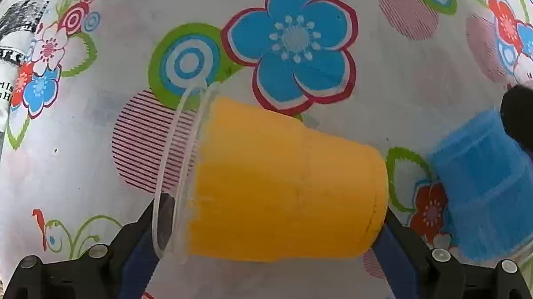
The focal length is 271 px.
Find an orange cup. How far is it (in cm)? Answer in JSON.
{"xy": [282, 191], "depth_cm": 8.4}
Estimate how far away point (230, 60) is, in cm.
15.9
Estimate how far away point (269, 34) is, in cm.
16.3
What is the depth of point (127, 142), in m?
0.148
